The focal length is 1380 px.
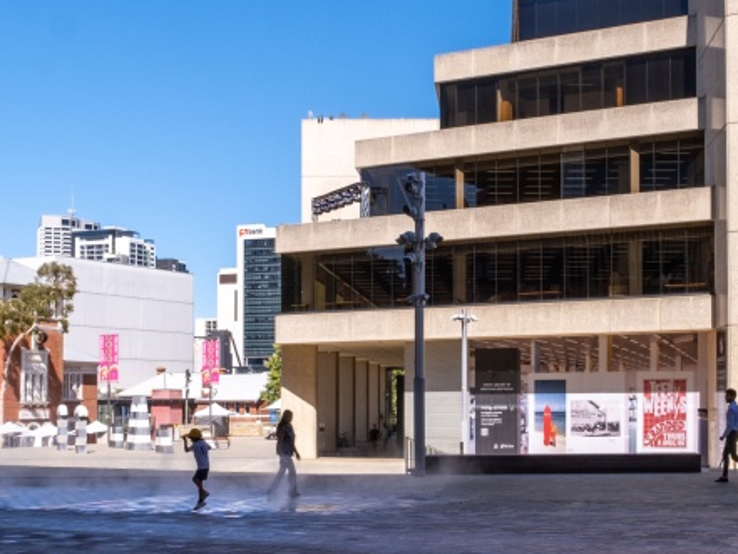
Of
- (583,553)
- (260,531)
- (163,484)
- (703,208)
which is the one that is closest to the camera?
(583,553)

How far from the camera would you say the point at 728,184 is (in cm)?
4237

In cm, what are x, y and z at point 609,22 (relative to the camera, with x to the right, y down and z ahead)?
(899, -949, 5142)

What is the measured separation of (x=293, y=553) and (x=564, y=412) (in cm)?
3343

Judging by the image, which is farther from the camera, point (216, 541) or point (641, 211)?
point (641, 211)

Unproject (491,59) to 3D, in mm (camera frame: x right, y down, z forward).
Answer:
(4594, -8181, 51903)

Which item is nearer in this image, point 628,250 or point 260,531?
point 260,531

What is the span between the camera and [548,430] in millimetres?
49381

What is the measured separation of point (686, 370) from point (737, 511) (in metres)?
25.5

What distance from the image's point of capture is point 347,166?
78265mm

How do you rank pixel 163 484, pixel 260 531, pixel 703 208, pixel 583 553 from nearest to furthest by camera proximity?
pixel 583 553, pixel 260 531, pixel 163 484, pixel 703 208

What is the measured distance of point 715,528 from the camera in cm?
1918

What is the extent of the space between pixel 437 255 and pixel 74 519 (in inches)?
1190

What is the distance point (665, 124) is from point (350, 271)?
44.9 feet

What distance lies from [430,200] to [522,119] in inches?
184

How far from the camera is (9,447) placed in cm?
7727

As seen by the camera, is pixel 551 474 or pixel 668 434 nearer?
pixel 551 474

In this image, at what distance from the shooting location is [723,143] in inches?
1707

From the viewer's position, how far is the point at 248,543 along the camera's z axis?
18.2 m

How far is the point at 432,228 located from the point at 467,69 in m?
6.44

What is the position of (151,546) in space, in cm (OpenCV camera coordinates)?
(-279, 346, 1781)

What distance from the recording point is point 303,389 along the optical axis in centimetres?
5676

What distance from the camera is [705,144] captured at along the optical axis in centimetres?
4633
